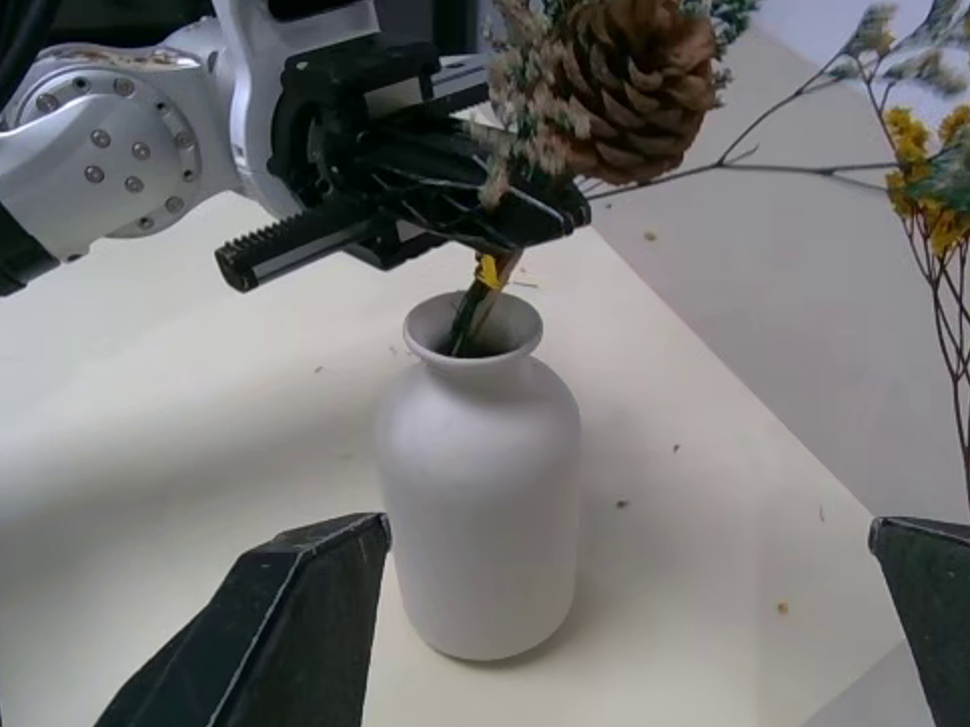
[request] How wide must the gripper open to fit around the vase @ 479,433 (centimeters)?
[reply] The width of the vase @ 479,433 is 6.7 centimeters.
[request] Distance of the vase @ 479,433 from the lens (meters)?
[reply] From where the picture was taken, the vase @ 479,433 is about 0.251 meters away.
